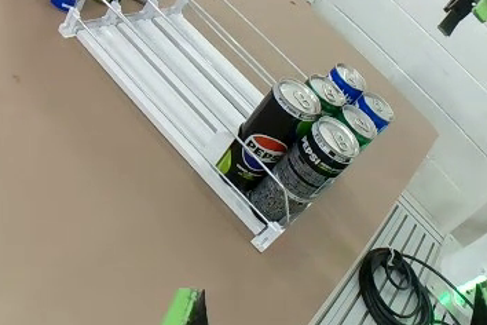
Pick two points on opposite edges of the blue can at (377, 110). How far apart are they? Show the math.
Physical span ≈ 5.1 cm
Edges: (363, 93), (388, 124)
Span in pixels = sqrt((388 - 363)^2 + (124 - 93)^2) = 40 px
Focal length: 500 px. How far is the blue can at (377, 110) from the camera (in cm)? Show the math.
Depth = focal length * physical span / span in pixels = 500 * 5.1 / 40 = 63.8 cm
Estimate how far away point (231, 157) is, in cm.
54.8
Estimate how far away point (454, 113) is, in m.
1.93
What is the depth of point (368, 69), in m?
1.10
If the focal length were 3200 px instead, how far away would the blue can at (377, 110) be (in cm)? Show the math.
Depth = focal length * physical span / span in pixels = 3200 * 5.1 / 40 = 408.0 cm
